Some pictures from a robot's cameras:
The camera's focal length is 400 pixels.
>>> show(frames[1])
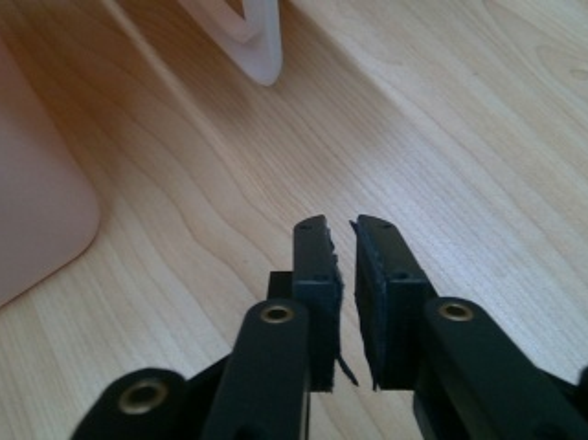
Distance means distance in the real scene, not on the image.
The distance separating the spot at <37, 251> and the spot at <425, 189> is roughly 16 centimetres.
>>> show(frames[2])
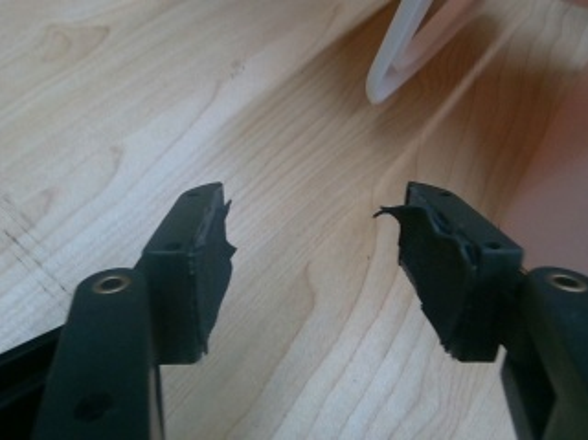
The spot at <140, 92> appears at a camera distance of 19 centimetres.
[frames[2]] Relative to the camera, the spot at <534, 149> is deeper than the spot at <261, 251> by 7 centimetres.
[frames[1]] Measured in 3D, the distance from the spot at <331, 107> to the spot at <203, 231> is 8 centimetres.
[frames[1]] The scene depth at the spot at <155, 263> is 17 centimetres.
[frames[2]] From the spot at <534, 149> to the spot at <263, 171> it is 17 centimetres.
